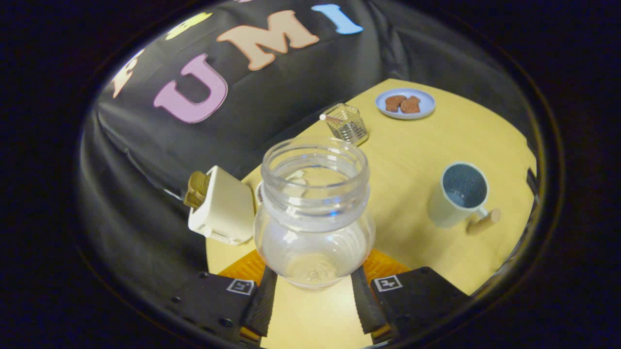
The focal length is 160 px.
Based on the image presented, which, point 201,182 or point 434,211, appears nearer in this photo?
point 434,211

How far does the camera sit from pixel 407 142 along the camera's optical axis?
13.43 inches

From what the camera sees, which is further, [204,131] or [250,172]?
[250,172]

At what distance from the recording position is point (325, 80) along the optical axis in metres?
0.544

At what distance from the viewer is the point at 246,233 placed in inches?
14.09

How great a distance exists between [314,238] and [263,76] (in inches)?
25.18

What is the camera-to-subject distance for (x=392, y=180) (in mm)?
309

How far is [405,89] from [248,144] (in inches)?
27.05

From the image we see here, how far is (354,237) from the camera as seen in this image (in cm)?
8.4

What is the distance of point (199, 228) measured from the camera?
285mm

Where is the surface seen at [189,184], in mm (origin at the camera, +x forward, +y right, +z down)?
(315, -318, 11)

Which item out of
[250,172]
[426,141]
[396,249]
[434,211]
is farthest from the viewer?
[250,172]

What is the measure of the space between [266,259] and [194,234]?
77.9cm

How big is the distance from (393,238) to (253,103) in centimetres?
65.1

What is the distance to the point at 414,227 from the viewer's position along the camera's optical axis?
233 millimetres

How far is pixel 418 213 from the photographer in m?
0.243

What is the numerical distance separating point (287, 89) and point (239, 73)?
0.689 ft

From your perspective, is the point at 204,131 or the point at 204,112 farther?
the point at 204,131

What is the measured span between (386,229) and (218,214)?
34.5 centimetres

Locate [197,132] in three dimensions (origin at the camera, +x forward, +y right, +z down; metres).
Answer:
(0.483, -0.473, -0.223)

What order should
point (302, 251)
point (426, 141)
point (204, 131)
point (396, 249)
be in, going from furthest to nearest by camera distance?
point (204, 131) → point (426, 141) → point (396, 249) → point (302, 251)

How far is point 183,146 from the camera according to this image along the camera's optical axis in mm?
483

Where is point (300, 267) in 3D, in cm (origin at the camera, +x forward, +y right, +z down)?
(8.2, -0.9, 6.0)
